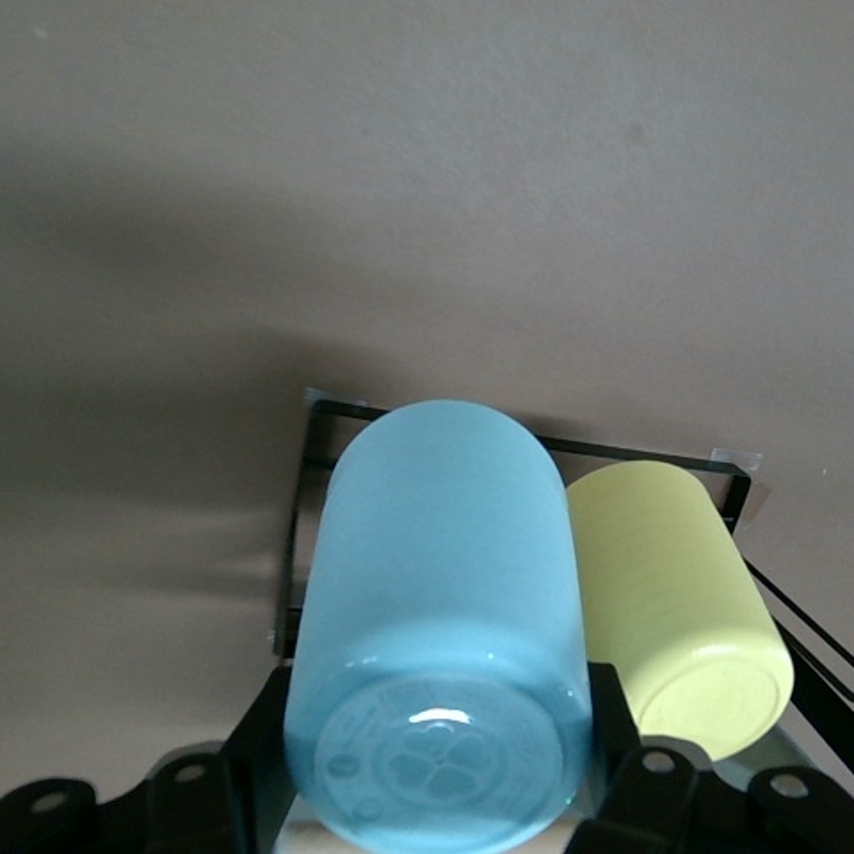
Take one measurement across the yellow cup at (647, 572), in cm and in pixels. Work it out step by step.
True size ≈ 10.4 cm
Edge pixels: (596, 469), (737, 751)
Size in pixels = √((737 - 596)² + (751 - 469)²) = 315 px
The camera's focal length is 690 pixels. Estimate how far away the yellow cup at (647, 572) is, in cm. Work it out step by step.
Depth = focal length × true size / size in pixels = 690 × 10.4 / 315 = 22.8 cm
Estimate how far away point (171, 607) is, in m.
0.330
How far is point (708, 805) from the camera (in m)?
0.105
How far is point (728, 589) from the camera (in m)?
0.214
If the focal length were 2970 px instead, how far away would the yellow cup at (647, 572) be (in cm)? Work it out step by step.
Depth = focal length × true size / size in pixels = 2970 × 10.4 / 315 = 98.1 cm
